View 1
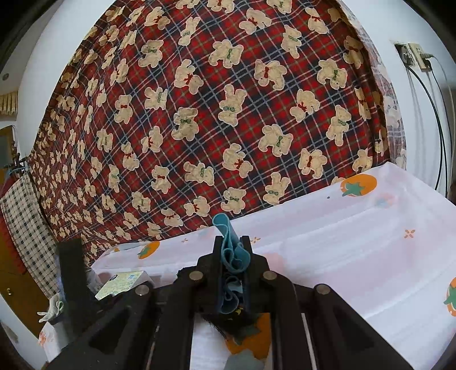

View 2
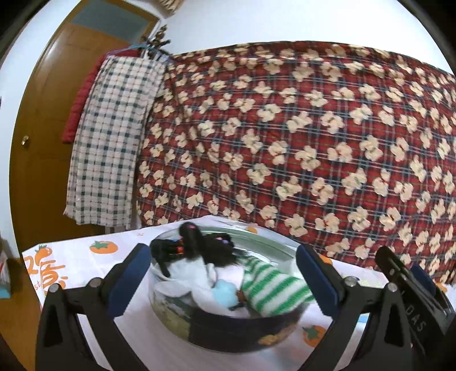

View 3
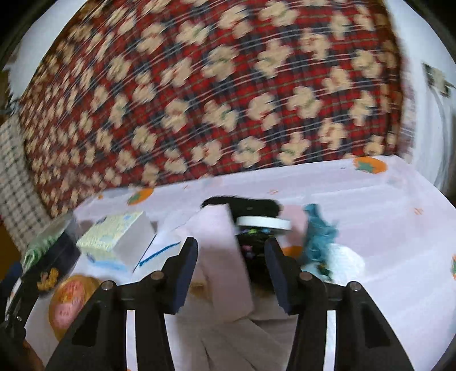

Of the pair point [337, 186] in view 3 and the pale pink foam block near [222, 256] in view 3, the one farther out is point [337, 186] in view 3.
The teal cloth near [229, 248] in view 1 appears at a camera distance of 0.093 meters.
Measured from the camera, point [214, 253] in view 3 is 0.150 meters away.
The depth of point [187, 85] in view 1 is 0.292 meters.
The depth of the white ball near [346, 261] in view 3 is 0.122 meters.
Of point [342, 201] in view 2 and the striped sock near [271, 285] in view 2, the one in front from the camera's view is the striped sock near [271, 285] in view 2.
